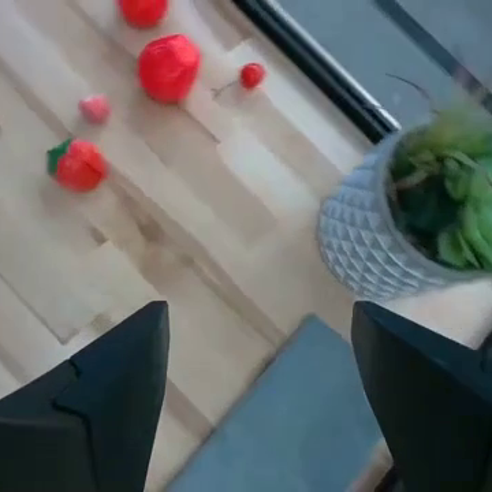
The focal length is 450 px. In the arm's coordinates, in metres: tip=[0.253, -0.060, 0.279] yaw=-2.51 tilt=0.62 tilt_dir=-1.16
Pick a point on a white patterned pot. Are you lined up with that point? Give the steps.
White patterned pot: at (376, 264)
Spot straight below the gripper: (192, 343)
Gap right in the picture ≈ 0.140 m
Gap up in the picture ≈ 0.061 m
Picture right, in the arm's axes = (cos(yaw), sin(yaw)) = (cos(-2.51), sin(-2.51)) = (-0.807, -0.590)
Picture up, in the arm's axes = (-sin(yaw), cos(yaw)) = (0.590, -0.807)
Move = gap right × picture right + gap up × picture up = 0.140 × (-0.807, -0.590) + 0.061 × (0.590, -0.807) = (-0.077, -0.132) m
New position = tip + move = (0.253, -0.060) + (-0.077, -0.132) = (0.176, -0.192) m
Length of the move = √((-0.077)² + (-0.132)²) = 0.153 m
Lined up (within 0.02 m)? 0.153 ≥ 0.02, so no
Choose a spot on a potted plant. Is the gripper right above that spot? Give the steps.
Potted plant: at (440, 216)
Spot straight below the gripper: (192, 343)
Gap right in the picture ≈ 0.155 m
Gap up in the picture ≈ 0.081 m
Picture right, in the arm's axes = (cos(yaw), sin(yaw)) = (cos(-2.51), sin(-2.51)) = (-0.807, -0.590)
Picture up, in the arm's axes = (-sin(yaw), cos(yaw)) = (0.590, -0.807)
Move = gap right × picture right + gap up × picture up = 0.155 × (-0.807, -0.590) + 0.081 × (0.590, -0.807) = (-0.077, -0.157) m
New position = tip + move = (0.253, -0.060) + (-0.077, -0.157) = (0.176, -0.217) m
Length of the move = √((-0.077)² + (-0.157)²) = 0.175 m
Lined up (within 0.02 m)? 0.175 ≥ 0.02, so no
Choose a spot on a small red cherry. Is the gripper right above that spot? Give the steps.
Small red cherry: at (252, 77)
Spot straight below the gripper: (192, 343)
Gap right in the picture ≈ 0.053 m
Gap up in the picture ≈ 0.261 m
Picture right, in the arm's axes = (cos(yaw), sin(yaw)) = (cos(-2.51), sin(-2.51)) = (-0.807, -0.590)
Picture up, in the arm's axes = (-sin(yaw), cos(yaw)) = (0.590, -0.807)
Move = gap right × picture right + gap up × picture up = 0.053 × (-0.807, -0.590) + 0.261 × (0.590, -0.807) = (0.111, -0.242) m
New position = tip + move = (0.253, -0.060) + (0.111, -0.242) = (0.364, -0.302) m
Length of the move = √(0.111² + (-0.242)²) = 0.266 m
Lined up (within 0.02 m)? 0.266 ≥ 0.02, so no
